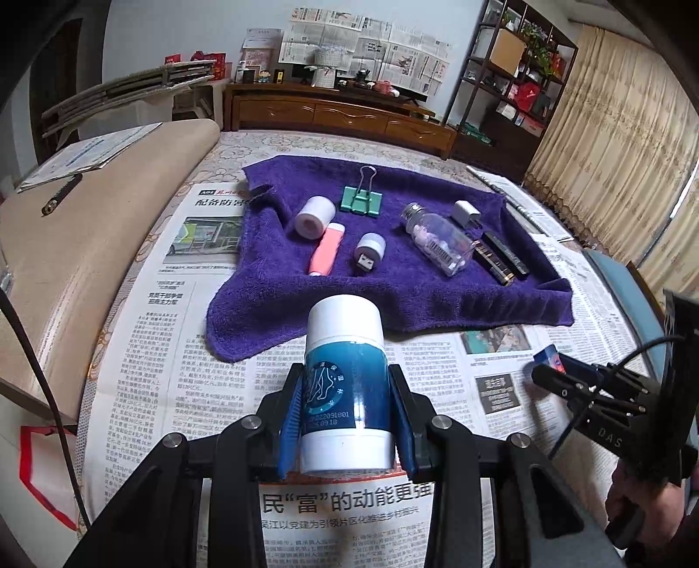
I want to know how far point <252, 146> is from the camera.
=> around 38.2 cm
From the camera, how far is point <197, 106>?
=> around 129.8 cm
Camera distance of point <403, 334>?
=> around 19.6 cm
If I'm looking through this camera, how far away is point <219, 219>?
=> around 23.9 cm
